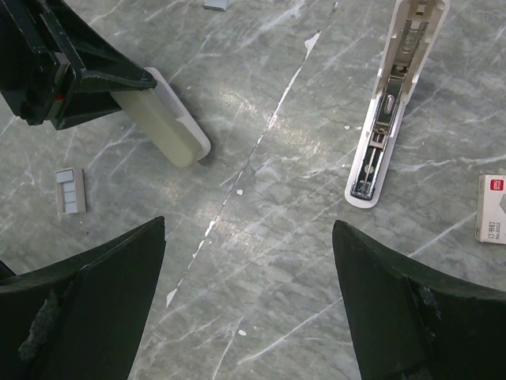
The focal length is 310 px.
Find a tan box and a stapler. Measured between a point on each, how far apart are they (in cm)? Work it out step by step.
Tan box: at (491, 217), depth ~ 24.2 cm
Stapler: at (417, 20), depth ~ 18.2 cm
Offset across the image ~ 15.1 cm
Depth offset = 24.2 - 18.2 = 6.0 cm
Total distance = sqrt(offset across the image**2 + depth offset**2) = sqrt(15.1**2 + 6.0**2) = 16.2 cm
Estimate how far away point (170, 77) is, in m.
0.345
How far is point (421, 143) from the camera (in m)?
0.271
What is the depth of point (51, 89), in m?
0.217
